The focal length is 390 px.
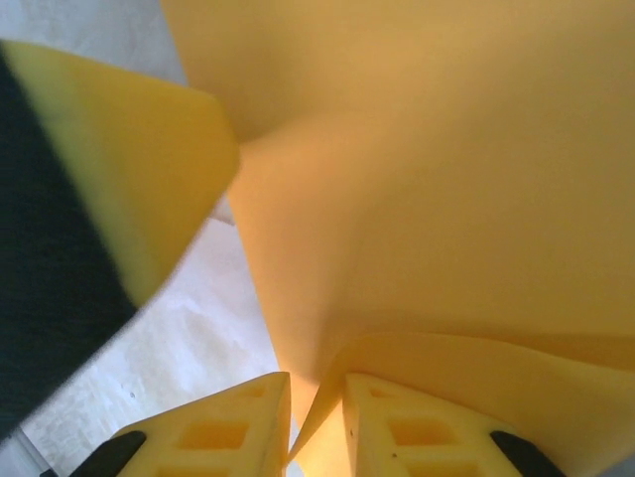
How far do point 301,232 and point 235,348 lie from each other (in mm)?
51

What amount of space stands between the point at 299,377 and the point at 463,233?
61mm

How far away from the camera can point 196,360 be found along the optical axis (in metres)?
0.137

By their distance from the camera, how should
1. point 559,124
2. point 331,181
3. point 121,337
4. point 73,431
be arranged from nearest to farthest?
point 559,124
point 331,181
point 121,337
point 73,431

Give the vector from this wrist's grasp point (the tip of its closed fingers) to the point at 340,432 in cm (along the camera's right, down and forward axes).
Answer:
(0.5, 0.9, -0.2)

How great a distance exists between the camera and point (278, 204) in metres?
0.092

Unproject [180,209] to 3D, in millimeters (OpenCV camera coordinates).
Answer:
(-22, -5, 62)

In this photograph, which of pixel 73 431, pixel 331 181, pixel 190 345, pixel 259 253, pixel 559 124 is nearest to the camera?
pixel 559 124

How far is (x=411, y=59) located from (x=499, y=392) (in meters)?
0.057

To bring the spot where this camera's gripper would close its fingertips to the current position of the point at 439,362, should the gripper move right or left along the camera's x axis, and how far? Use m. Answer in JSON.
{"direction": "right", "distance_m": 0.021}

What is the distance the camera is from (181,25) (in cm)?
9.7

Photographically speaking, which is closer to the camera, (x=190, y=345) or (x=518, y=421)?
(x=518, y=421)

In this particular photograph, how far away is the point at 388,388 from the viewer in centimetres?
8.0

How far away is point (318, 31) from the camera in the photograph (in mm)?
73

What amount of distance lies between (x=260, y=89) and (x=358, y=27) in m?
0.027

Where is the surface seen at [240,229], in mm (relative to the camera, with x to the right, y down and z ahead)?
(-20, -4, 103)

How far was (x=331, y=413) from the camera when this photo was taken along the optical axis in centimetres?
9.3

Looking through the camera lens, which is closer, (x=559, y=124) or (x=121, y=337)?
(x=559, y=124)

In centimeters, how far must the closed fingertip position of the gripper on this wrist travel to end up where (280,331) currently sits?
1.8

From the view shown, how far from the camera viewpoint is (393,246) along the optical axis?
0.073 meters

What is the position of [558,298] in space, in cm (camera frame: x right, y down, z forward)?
(3.6, 0.8, 5.8)

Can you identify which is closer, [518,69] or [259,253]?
[518,69]

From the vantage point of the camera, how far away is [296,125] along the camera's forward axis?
0.082 meters

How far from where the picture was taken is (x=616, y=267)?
5.2cm

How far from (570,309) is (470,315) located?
1.5 centimetres

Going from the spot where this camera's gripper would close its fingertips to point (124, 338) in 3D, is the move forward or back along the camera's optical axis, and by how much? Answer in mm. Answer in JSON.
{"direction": "forward", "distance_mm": 84}

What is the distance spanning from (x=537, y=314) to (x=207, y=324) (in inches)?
3.85
